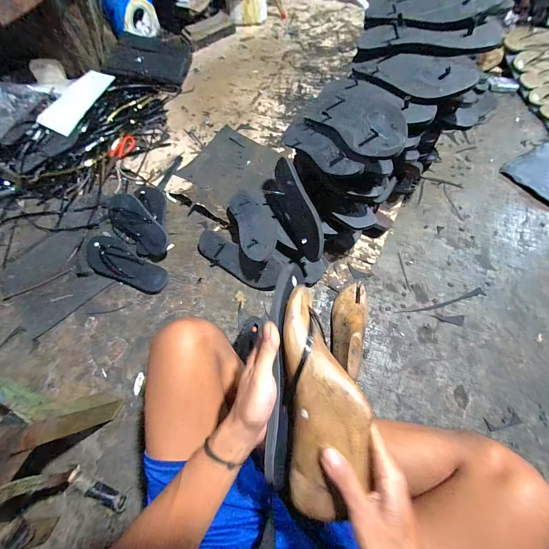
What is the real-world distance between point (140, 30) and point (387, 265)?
1.403m

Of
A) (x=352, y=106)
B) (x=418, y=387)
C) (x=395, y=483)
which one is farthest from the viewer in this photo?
(x=418, y=387)

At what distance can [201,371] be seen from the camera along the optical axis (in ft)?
1.224

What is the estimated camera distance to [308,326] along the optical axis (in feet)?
1.025

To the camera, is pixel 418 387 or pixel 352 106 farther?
pixel 418 387

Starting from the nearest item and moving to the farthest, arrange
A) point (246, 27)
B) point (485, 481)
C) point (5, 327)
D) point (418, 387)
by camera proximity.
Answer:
point (485, 481) < point (418, 387) < point (5, 327) < point (246, 27)

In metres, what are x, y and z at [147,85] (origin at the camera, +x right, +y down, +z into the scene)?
(-0.497, -0.738, 1.003)

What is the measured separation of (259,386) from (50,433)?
0.392m

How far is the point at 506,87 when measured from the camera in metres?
0.966

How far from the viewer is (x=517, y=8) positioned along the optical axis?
1.219 metres

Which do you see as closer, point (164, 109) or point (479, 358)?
point (479, 358)

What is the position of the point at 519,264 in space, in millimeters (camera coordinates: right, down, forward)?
(659, -28, 690)

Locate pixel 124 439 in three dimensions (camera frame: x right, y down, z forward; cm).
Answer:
(-31.8, 35.0, 54.4)

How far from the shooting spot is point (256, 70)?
1072 mm

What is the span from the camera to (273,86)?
1031 millimetres

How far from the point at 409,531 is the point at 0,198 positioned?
1.232m

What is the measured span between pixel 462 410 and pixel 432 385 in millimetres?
71

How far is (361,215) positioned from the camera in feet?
1.973

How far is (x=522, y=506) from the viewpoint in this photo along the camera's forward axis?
302 mm

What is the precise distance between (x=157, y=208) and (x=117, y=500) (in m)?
0.688

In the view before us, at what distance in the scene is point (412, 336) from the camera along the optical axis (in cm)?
62.1

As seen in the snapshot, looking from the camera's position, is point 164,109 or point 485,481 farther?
point 164,109

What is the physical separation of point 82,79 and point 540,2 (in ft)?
6.411
